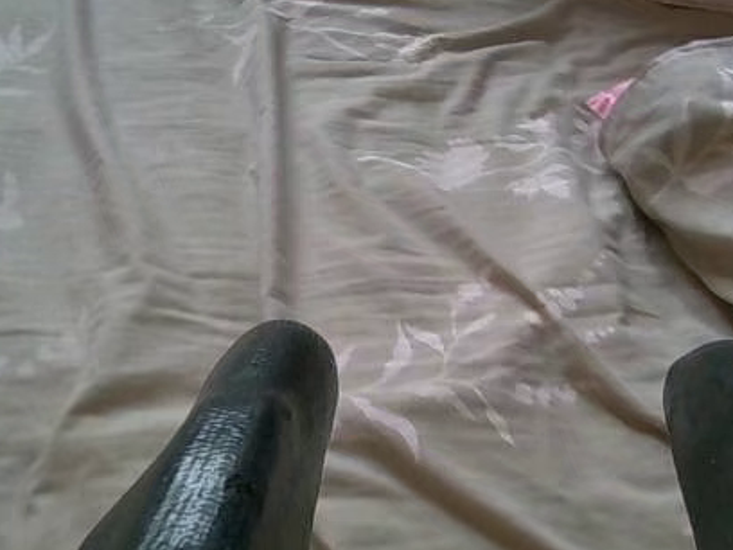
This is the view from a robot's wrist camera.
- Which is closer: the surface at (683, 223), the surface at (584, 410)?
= surface at (584, 410)
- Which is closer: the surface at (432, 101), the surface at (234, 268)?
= surface at (234, 268)
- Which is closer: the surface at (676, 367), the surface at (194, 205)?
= surface at (676, 367)
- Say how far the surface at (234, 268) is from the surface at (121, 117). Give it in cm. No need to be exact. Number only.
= 17
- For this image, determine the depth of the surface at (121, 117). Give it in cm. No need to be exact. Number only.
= 56
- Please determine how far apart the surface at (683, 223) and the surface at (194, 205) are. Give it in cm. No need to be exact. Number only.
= 34
